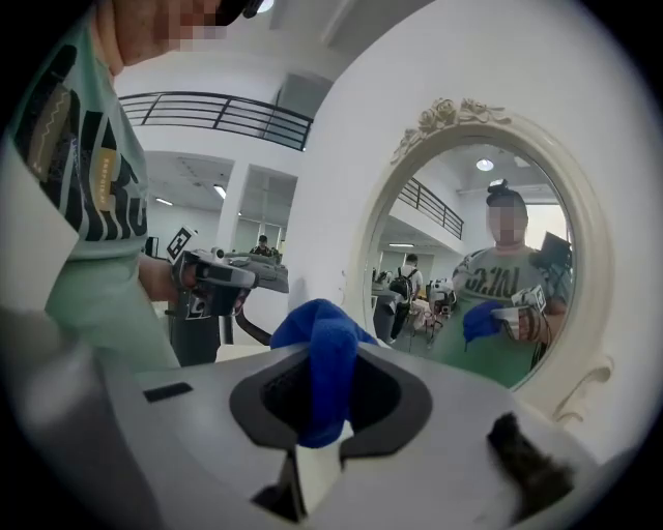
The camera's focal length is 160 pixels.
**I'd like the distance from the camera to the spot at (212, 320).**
59.8 cm or so.

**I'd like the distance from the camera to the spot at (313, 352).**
8.4 cm or so.

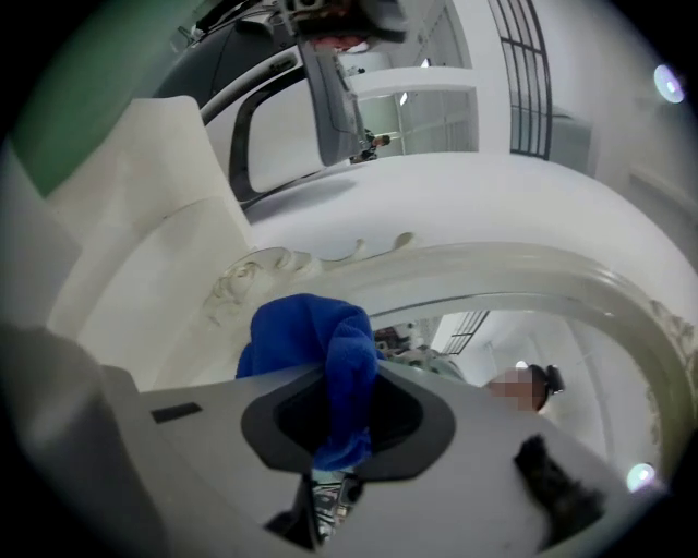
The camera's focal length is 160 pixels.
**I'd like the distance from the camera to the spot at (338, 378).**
8.0 cm or so.

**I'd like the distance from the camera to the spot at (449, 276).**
13.9 cm or so.

